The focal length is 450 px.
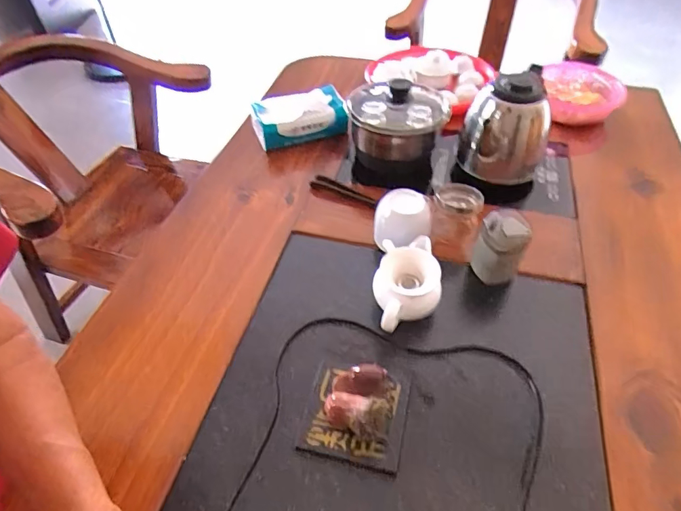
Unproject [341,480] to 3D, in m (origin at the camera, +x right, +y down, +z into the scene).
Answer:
(0.001, 0.215, 0.432)

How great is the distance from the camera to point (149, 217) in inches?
50.43

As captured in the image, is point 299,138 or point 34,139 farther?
point 34,139

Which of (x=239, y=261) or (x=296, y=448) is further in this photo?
(x=239, y=261)

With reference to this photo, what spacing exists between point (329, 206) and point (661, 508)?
0.519 metres

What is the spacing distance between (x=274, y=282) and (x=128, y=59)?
0.906 m

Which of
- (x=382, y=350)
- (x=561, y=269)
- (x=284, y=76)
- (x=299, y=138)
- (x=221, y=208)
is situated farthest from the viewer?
(x=284, y=76)

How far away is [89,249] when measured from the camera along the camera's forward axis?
3.597ft

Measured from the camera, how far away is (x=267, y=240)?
659mm

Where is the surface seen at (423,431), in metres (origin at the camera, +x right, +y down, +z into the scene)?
(0.085, 0.180, 0.462)

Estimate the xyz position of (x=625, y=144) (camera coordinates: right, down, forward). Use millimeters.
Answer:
(515, -202, 816)

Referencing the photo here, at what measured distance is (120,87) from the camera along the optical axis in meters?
2.434

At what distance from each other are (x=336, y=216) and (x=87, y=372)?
0.379m

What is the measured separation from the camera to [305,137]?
800 mm

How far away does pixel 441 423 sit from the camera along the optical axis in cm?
46.7

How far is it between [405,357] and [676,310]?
1.104 feet

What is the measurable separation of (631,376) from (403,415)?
0.256m

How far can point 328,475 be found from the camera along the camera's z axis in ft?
1.425

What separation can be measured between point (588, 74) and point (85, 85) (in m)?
2.487

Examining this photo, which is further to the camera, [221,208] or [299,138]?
[299,138]

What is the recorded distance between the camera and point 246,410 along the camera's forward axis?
0.475m

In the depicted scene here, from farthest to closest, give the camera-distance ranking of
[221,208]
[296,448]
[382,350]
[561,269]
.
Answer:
[221,208]
[561,269]
[382,350]
[296,448]

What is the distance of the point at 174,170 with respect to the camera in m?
1.317
